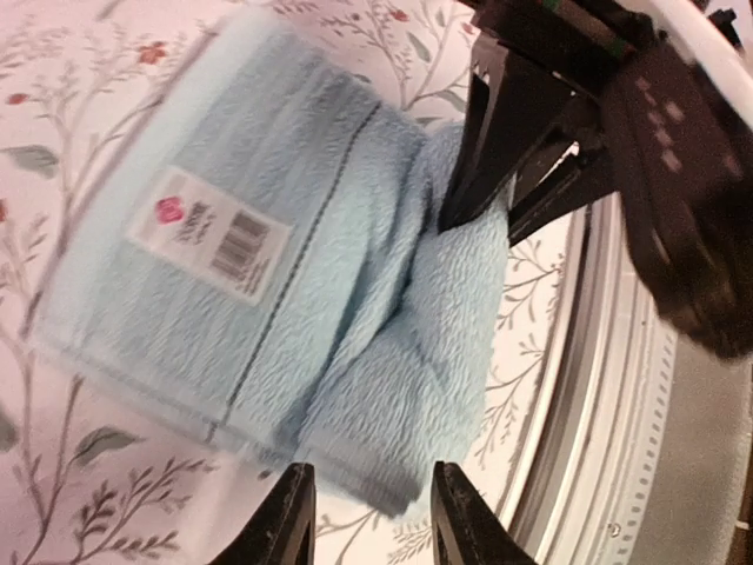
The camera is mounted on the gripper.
Operator: In the camera frame (x right, y down, z forward), what are the coordinates of the white barcode label if the origin is placed at the point where the gripper's fingertips meet? Use centimeters.
Robot: (-6.4, -7.0, 4.0)
